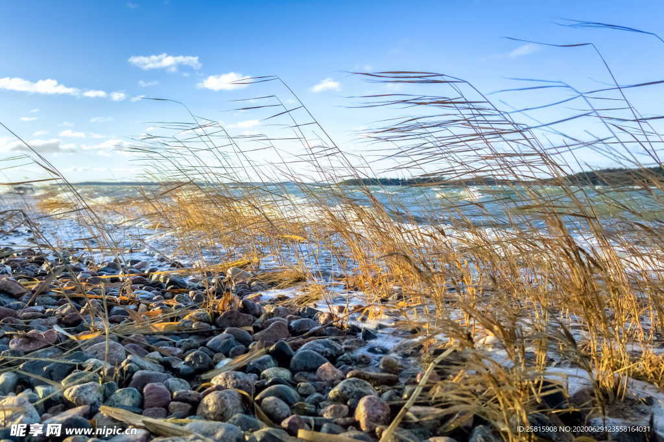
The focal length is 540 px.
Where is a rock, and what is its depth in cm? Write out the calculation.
Position in the image: (375, 378)
Edge pixels: (347, 374), (398, 380)
Size in pixels = sqrt((398 - 347)^2 + (380 - 374)^2) = 51 px
Real size ≈ 13.0 cm
Distance from the camera = focal length * real size / size in pixels = 540 * 13.0 / 51 = 137.6 cm
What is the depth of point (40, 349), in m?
1.57
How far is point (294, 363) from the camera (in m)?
1.47
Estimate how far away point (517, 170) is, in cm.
152.6
